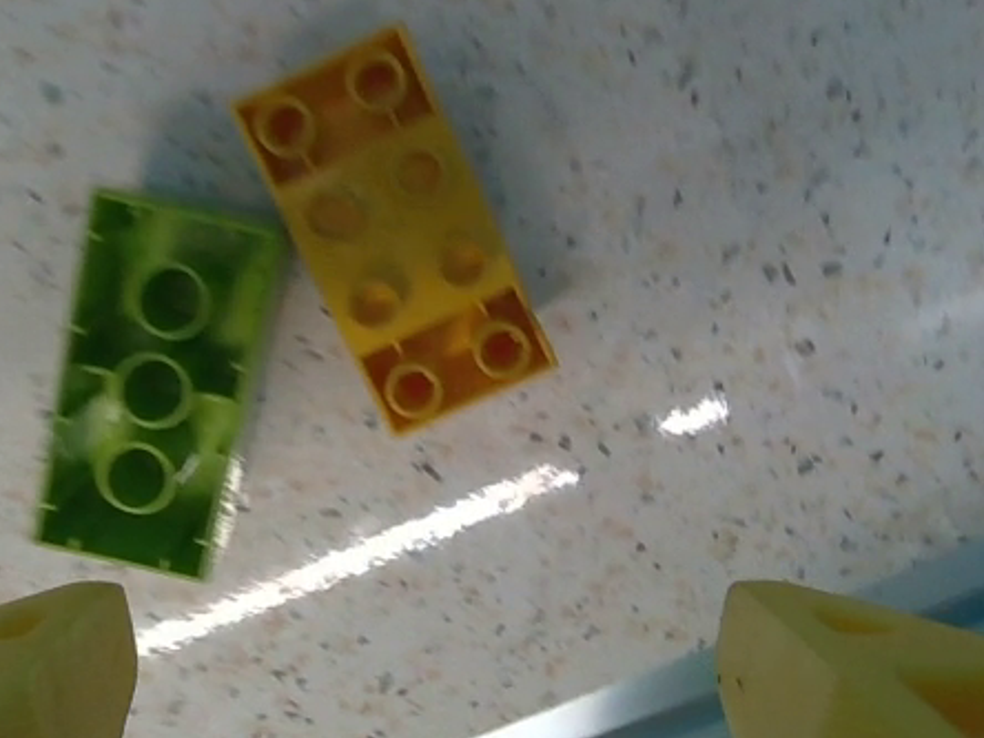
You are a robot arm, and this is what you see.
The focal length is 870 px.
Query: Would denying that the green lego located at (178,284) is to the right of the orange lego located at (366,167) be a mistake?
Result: no
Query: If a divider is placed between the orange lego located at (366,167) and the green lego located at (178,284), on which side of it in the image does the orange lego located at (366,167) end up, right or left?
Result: right
